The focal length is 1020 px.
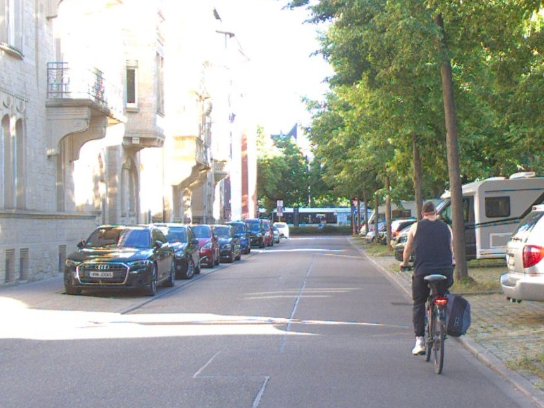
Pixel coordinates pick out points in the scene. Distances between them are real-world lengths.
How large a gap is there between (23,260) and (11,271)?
0.87 meters

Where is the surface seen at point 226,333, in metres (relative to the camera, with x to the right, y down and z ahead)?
(-0.59, 1.65, 13.69)

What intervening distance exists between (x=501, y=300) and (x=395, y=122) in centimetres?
1564

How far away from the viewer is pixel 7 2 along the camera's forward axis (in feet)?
81.3

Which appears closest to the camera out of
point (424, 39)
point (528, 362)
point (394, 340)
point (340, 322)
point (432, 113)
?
point (528, 362)

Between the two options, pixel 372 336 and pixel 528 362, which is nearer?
pixel 528 362

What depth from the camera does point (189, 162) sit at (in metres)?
48.8

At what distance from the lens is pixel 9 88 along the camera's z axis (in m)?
24.3

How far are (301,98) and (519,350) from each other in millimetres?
36257

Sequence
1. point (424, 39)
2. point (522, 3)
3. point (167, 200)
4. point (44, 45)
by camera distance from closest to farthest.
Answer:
1. point (522, 3)
2. point (424, 39)
3. point (44, 45)
4. point (167, 200)

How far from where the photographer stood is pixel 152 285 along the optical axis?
874 inches

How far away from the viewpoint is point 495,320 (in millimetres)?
15332

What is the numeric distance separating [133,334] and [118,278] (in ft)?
25.6

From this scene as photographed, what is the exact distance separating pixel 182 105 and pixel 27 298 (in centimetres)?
3211

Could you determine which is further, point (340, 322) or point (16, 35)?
point (16, 35)

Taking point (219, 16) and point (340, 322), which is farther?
point (219, 16)

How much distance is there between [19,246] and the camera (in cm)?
2475

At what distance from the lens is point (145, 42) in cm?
3759

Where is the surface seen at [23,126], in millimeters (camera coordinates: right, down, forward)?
(-6083, -1821, 25598)

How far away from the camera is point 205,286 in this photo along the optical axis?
25072mm

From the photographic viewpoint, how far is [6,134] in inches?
970

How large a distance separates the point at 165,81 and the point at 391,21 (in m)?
21.4

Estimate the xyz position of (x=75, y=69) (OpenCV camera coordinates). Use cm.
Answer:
(-577, -378, 3069)
